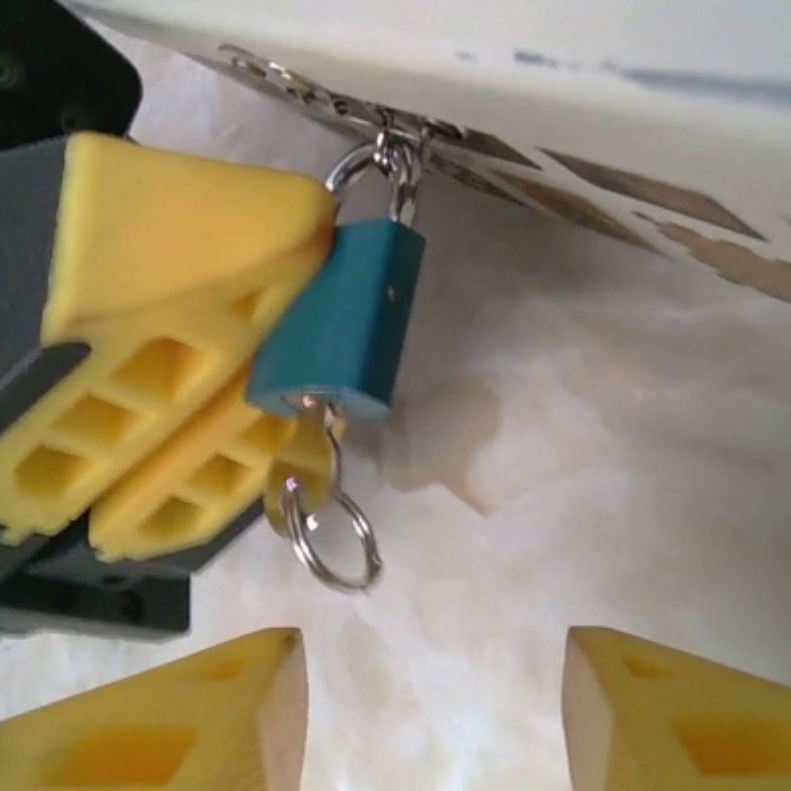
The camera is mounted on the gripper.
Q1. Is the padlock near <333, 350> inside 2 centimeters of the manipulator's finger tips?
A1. No

